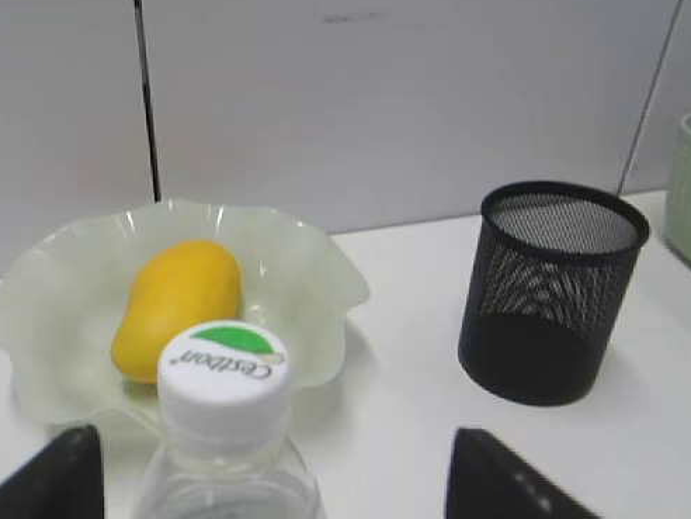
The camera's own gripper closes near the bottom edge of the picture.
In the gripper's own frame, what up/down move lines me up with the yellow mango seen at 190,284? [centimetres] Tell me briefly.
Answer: It's 6.1 centimetres down.
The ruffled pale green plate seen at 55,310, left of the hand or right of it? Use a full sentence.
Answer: It's left for the ruffled pale green plate seen at 55,310.
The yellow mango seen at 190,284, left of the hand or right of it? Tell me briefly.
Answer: It's left for the yellow mango seen at 190,284.
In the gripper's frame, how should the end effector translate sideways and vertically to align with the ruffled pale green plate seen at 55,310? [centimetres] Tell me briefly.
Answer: It's 12.5 centimetres to the left and 8.2 centimetres down.
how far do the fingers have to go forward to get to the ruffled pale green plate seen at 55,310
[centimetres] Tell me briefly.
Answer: Close to 28.1 centimetres.
